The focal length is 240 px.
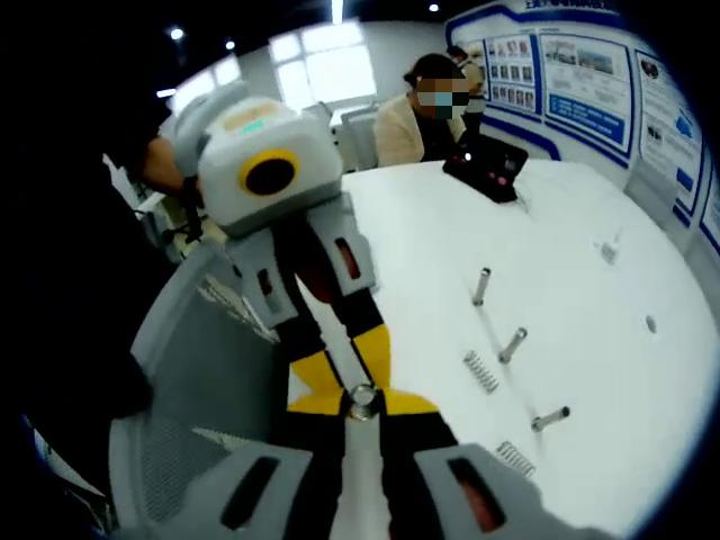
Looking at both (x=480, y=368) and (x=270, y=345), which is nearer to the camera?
(x=480, y=368)

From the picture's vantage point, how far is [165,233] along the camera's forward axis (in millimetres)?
236

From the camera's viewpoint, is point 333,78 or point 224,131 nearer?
point 224,131

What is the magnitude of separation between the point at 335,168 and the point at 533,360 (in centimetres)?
28.0

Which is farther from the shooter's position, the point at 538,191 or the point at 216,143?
the point at 538,191

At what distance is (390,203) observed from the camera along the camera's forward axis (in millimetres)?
496

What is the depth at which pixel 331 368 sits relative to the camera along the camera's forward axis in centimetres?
12.1

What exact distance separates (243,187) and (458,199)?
0.482m

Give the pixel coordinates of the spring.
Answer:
(360,394)

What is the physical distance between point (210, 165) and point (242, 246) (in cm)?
6.0

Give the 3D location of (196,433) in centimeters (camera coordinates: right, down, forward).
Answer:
(-18.5, 17.0, 16.8)

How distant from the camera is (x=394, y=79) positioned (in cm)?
297.8

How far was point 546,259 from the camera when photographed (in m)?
0.311

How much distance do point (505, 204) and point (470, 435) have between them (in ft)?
1.517

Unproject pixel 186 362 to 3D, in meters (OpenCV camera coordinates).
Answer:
(-0.191, 0.090, 0.189)

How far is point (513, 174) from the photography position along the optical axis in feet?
1.301

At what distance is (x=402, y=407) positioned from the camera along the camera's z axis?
0.269 feet

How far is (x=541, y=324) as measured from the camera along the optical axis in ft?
0.783
